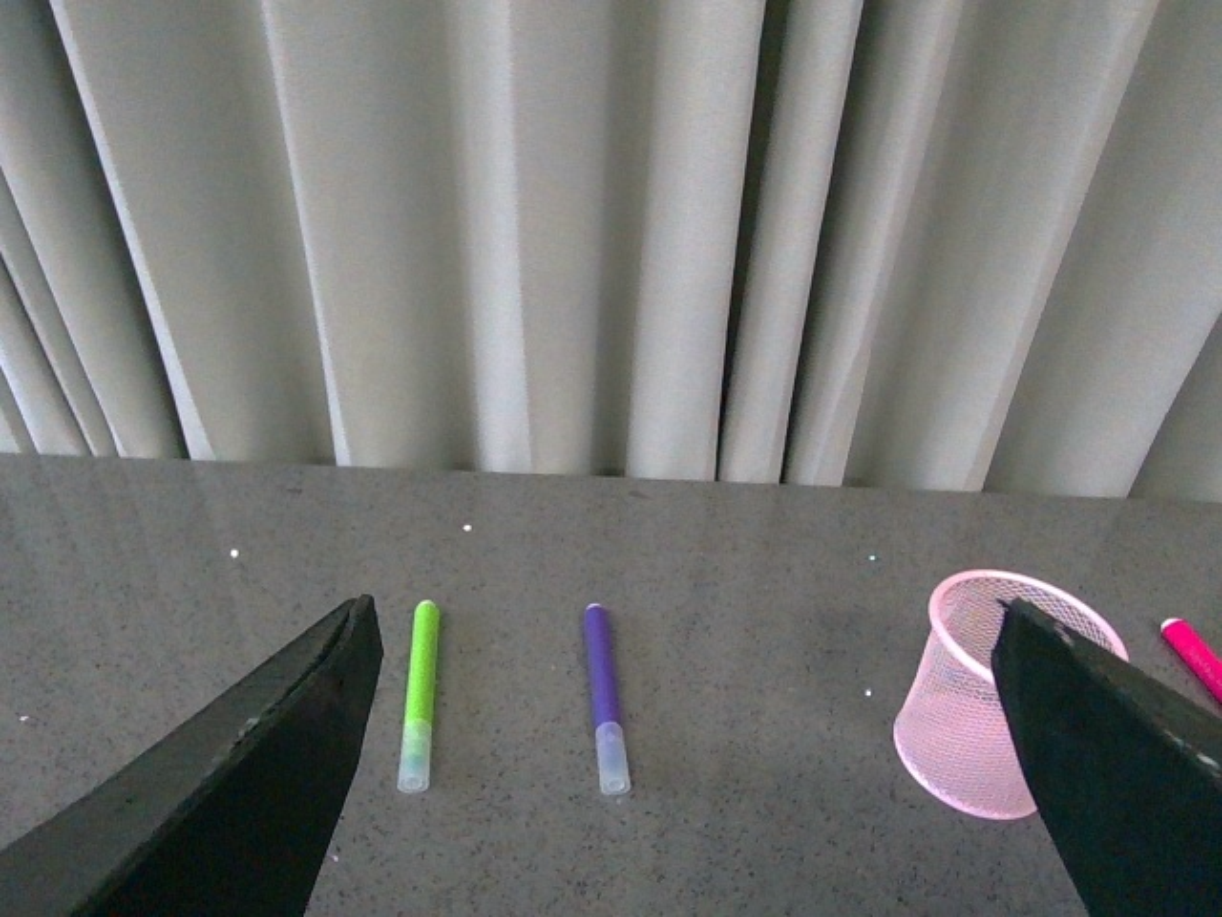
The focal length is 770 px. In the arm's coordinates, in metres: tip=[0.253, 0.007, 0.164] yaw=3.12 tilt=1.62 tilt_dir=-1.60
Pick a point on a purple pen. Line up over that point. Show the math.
Purple pen: pixel (606, 694)
Going straight down, the gripper lands: below the image
Offset right in the image ≈ -0.003 m
Offset up in the image ≈ 0.251 m
Image right, in the arm's axes = (cos(yaw), sin(yaw)) = (cos(3.12), sin(3.12)) = (-1.000, 0.022)
Image up, in the arm's axes = (-sin(yaw), cos(yaw)) = (-0.022, -1.000)
Move = offset right * image right + offset up * image up = -0.003 * (-1.000, 0.022) + 0.251 * (-0.022, -1.000) = (-0.003, -0.251) m
New position = tip + move = (0.253, 0.007) + (-0.003, -0.251) = (0.250, -0.244) m
Length of the move = sqrt((-0.003)^2 + (-0.251)^2) = 0.251 m
Lined up before moving (within 0.02 m)? 0.251 >= 0.02, so no
